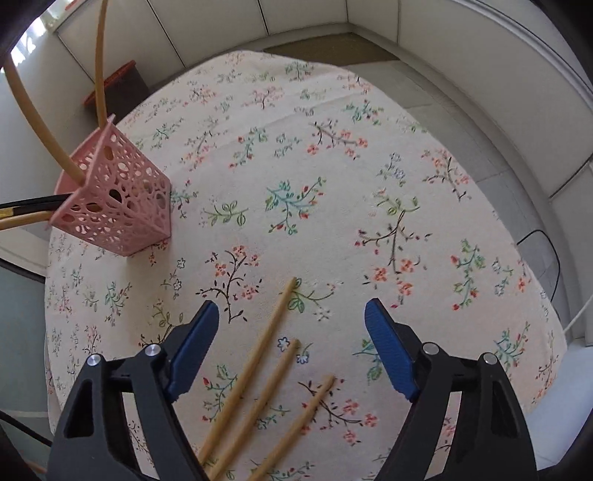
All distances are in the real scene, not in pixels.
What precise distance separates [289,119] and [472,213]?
0.192 metres

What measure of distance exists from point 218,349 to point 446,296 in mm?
165

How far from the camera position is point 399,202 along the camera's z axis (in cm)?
15.8

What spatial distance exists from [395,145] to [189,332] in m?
0.205

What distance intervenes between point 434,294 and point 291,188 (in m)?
0.133

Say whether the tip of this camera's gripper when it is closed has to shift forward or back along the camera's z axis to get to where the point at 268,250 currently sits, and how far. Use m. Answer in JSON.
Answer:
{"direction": "forward", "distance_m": 0.034}

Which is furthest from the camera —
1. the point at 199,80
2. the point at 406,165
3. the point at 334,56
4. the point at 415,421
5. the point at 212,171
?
the point at 334,56

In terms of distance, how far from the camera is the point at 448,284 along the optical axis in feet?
0.431

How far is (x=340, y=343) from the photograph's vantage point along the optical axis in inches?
5.26

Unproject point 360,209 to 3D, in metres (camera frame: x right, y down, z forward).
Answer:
(0.050, -0.026, 0.161)

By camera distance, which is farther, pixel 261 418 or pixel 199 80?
pixel 199 80

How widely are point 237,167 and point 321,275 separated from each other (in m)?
0.123

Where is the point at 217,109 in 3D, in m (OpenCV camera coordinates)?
(-0.094, -0.169, 0.238)

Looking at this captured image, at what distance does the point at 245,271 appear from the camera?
0.527 ft

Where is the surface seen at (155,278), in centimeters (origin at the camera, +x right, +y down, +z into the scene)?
(-12.0, 2.9, 17.4)

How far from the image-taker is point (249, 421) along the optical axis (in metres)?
0.123

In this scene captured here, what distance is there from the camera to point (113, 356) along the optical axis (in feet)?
0.509

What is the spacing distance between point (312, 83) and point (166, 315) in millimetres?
292

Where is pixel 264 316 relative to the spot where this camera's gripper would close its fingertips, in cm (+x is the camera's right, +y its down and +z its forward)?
(-2.0, 1.2, 1.9)

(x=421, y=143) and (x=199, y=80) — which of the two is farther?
(x=199, y=80)

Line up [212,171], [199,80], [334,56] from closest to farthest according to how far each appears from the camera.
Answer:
[212,171]
[199,80]
[334,56]

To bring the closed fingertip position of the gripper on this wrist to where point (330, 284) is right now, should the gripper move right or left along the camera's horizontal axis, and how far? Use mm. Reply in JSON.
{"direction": "right", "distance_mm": 24}

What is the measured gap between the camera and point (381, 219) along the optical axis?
15.6 cm

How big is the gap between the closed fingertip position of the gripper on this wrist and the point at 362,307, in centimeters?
4.6

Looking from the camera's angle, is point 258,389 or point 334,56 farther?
point 334,56

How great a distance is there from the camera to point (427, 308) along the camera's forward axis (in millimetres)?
130

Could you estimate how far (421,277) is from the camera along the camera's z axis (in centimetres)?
13.7
